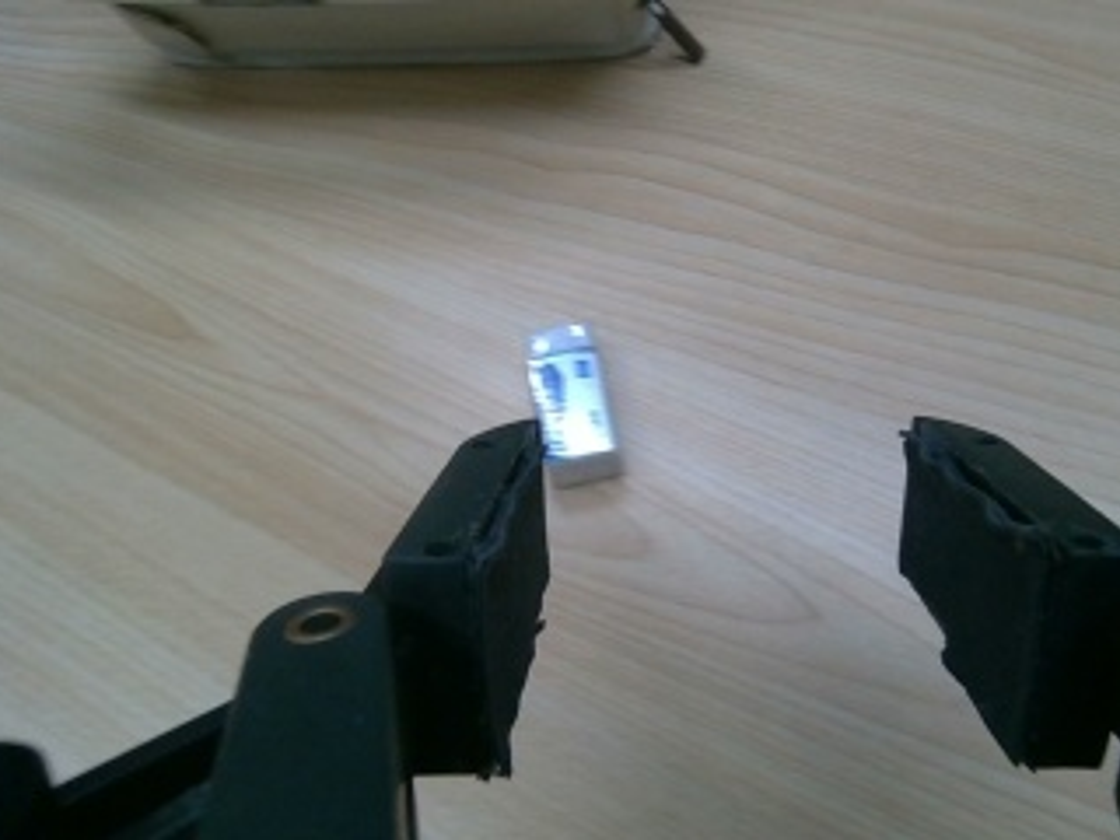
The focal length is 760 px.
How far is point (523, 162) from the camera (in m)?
0.26
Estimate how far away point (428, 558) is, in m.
0.07
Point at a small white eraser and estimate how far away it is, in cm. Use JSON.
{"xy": [572, 418], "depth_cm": 18.2}
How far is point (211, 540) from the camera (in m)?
0.18
